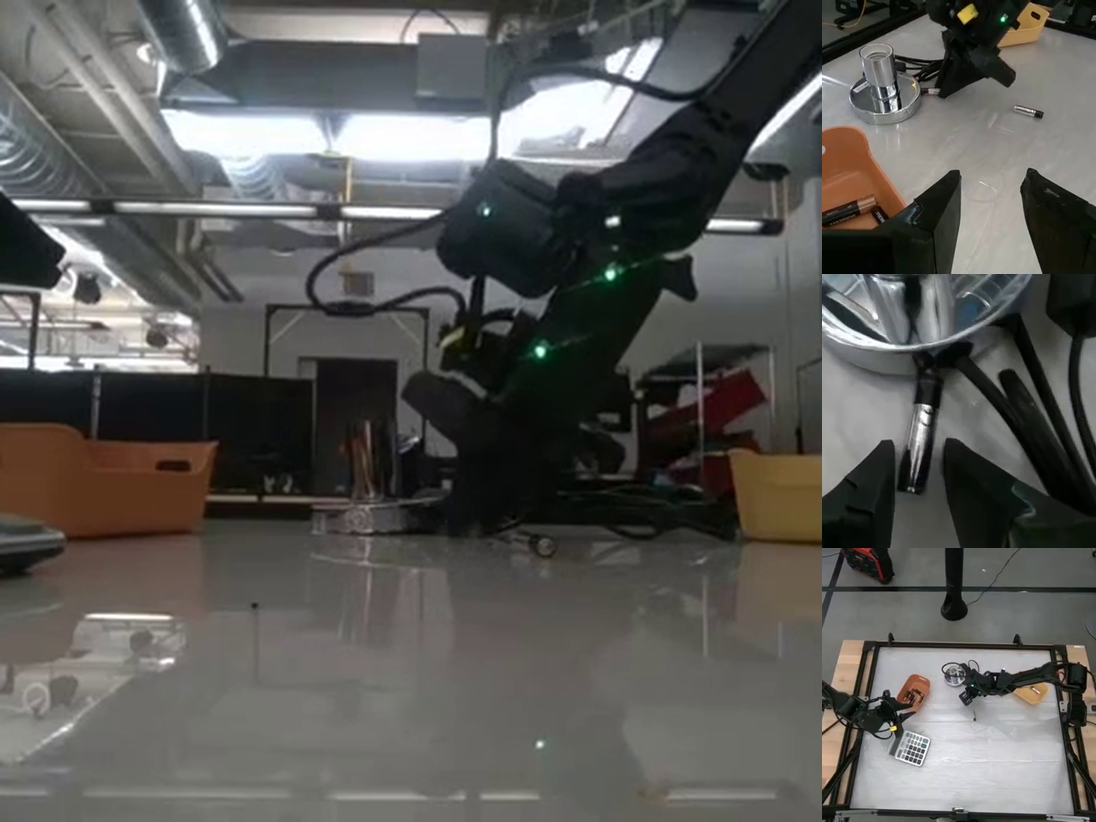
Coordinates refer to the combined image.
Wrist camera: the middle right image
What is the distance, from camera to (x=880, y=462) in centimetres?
8.0

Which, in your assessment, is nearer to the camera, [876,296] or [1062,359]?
[876,296]

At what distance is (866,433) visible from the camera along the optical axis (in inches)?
4.30

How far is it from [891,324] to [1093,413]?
7.8cm

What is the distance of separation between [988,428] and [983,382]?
20mm

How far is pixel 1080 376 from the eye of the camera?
0.120 meters

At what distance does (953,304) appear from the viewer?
0.099 metres

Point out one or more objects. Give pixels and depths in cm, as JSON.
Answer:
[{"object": "round silver disc", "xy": [907, 331], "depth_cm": 9.7}]

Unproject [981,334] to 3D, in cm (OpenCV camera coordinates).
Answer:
(0.7, -2.6, 10.4)

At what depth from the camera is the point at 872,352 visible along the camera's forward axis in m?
0.098

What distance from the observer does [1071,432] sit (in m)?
0.115

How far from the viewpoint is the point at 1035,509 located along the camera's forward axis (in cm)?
6.5

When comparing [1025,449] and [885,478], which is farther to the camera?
[1025,449]

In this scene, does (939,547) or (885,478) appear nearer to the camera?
(885,478)

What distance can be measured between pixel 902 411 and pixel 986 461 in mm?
40

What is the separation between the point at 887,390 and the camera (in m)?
0.113

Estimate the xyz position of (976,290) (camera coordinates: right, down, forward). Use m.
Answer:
(0.006, -0.040, 0.101)

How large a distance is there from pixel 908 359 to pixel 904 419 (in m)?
0.023
